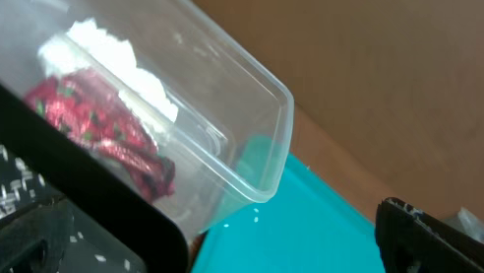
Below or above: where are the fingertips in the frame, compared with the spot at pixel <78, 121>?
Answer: below
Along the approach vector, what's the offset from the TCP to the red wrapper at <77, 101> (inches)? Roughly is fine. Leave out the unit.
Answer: 6
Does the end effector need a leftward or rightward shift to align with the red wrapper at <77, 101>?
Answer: left
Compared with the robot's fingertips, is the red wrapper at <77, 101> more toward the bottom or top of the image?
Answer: top
